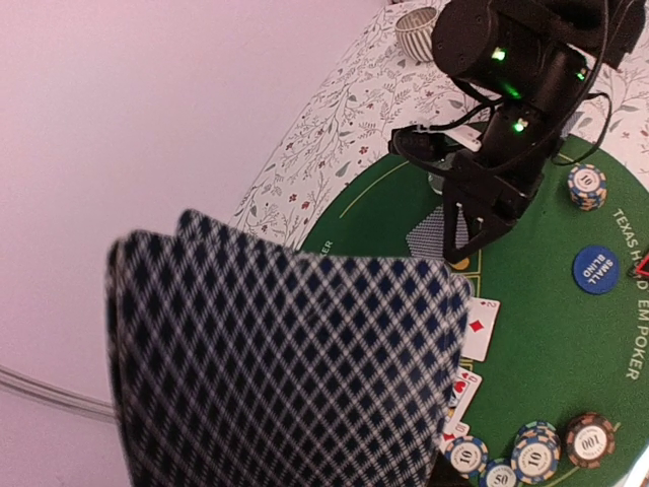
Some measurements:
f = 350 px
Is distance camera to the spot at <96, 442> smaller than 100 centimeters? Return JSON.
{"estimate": true}
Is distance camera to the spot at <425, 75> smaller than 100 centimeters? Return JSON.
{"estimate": true}
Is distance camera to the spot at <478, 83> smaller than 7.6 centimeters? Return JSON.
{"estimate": false}
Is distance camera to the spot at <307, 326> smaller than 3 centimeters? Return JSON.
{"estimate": false}
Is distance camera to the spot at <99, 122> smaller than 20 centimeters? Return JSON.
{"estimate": false}
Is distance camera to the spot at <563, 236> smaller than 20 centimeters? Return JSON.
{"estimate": false}
